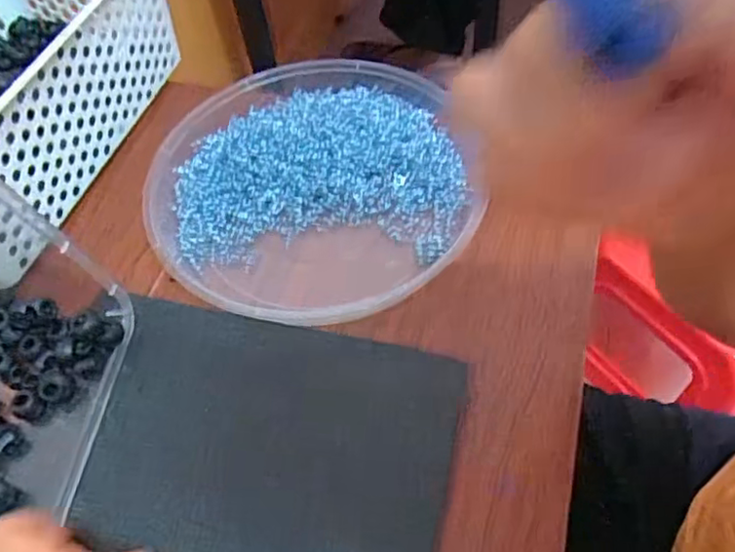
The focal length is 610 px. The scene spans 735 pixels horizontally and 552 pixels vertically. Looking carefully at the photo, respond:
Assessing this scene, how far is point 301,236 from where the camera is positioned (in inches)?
17.07

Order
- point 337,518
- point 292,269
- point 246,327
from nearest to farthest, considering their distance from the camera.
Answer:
point 337,518 < point 246,327 < point 292,269

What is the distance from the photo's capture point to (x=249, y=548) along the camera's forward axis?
0.315 m

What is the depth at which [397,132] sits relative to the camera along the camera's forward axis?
0.452 m

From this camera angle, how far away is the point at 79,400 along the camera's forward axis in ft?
1.202

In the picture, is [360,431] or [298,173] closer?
[360,431]

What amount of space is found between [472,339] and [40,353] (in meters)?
0.263

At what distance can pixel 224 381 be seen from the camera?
0.365m

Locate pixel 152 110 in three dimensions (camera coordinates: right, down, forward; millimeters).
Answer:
(-188, -145, 534)

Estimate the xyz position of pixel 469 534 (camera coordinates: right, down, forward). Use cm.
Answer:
(5.4, 13.8, 32.5)

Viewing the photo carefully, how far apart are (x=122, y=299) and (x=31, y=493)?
120 mm

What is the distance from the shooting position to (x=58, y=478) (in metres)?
0.343

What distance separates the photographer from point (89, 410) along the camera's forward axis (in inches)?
14.31

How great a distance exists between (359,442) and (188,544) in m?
0.104

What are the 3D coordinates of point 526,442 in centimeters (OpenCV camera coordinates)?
(8.9, 9.3, 34.1)

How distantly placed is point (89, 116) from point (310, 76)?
0.171 metres

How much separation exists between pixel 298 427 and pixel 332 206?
0.534 ft

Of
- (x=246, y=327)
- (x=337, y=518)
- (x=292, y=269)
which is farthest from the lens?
(x=292, y=269)

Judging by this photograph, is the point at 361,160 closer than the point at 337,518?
No

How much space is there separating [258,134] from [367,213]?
0.102 meters

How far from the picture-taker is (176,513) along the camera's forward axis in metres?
0.330

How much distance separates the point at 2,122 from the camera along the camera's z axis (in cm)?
37.5

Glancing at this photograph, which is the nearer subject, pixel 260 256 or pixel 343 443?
pixel 343 443
